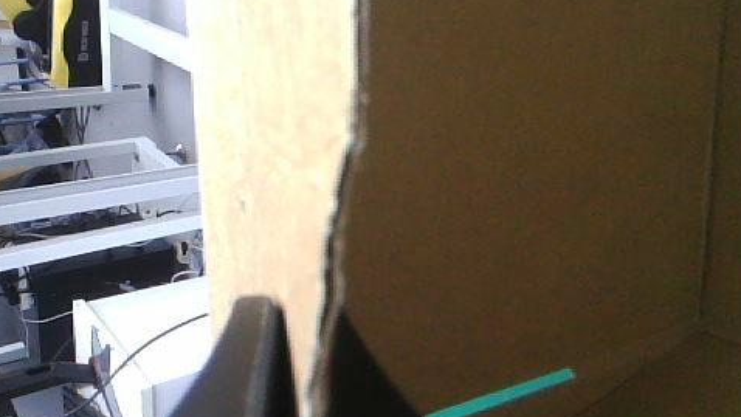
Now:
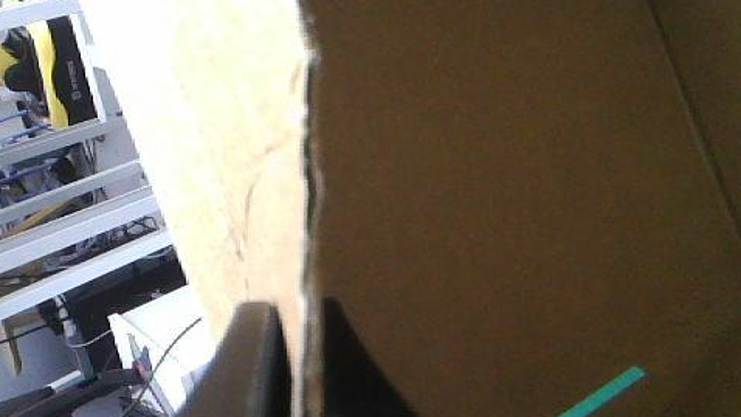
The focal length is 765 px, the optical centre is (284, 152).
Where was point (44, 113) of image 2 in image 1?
[45, 68]
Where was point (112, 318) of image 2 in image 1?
[77, 304]
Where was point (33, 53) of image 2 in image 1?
[49, 4]
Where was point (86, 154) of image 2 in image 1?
[77, 119]
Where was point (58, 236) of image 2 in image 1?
[35, 205]
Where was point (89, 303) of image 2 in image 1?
[53, 279]
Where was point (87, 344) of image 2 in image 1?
[41, 322]
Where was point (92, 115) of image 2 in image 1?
[96, 81]
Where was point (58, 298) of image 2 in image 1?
[22, 269]
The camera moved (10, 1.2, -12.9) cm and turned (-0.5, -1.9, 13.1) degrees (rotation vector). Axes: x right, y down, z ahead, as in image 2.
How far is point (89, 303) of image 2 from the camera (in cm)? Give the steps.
Match in image 1: (53, 279)
Lens distortion: small
Without the rotation = (53, 279) rotated by (0.5, 1.9, -13.1) degrees = (114, 317)
Disparity in x = 114 − 89 = 25 px
Pixels from centre = 114 − 284 = -170 px
Depth = (focal length × move right − pixels from centre × move ahead) / disparity = (765 × 10 − (-170) × (-12.9)) / 25 = (7650 − 2193) / 25 = 5457 / 25 = 218.3 cm
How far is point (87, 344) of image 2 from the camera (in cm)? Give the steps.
Match in image 1: (41, 322)
Lens distortion: small
Without the rotation = (41, 322) rotated by (0.5, 1.9, -13.1) degrees = (112, 361)
Disparity in x = 112 − 87 = 25 px
Pixels from centre = 112 − 284 = -172 px
Depth = (focal length × move right − pixels from centre × move ahead) / disparity = (765 × 10 − (-172) × (-12.9)) / 25 = (7650 − 2218.8) / 25 = 5431.2 / 25 = 217.2 cm
